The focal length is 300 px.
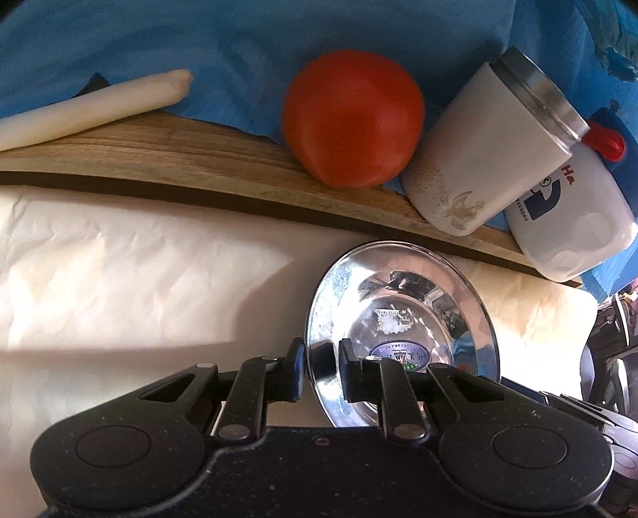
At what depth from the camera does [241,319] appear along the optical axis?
0.150 metres

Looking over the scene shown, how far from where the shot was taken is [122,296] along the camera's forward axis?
0.131 m

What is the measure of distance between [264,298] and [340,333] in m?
0.045

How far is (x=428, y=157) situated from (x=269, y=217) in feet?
0.333

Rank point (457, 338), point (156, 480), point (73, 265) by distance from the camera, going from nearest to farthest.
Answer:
point (156, 480) → point (73, 265) → point (457, 338)

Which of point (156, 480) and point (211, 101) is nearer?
point (156, 480)

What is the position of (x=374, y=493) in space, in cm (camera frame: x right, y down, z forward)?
(0.9, 4.0, 4.3)

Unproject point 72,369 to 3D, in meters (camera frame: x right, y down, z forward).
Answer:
(-0.124, 0.047, 0.104)

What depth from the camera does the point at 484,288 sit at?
0.732ft

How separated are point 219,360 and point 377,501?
0.113m

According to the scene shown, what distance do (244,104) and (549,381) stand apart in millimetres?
329

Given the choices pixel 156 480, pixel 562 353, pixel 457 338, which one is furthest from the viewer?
pixel 562 353

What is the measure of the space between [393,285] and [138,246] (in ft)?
0.501

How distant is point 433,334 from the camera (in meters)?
0.183

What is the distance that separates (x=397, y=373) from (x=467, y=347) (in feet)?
0.395

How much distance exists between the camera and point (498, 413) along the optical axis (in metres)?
0.061

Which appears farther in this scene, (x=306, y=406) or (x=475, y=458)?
(x=306, y=406)

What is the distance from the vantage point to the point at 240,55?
0.141 metres

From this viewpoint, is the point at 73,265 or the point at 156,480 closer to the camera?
the point at 156,480

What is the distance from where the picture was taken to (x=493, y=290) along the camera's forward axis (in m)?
0.227

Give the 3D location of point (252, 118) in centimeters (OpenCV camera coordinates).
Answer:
(-3.9, -8.7, 14.7)

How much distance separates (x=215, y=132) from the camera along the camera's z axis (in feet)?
0.464

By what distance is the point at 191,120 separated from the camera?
0.139 metres
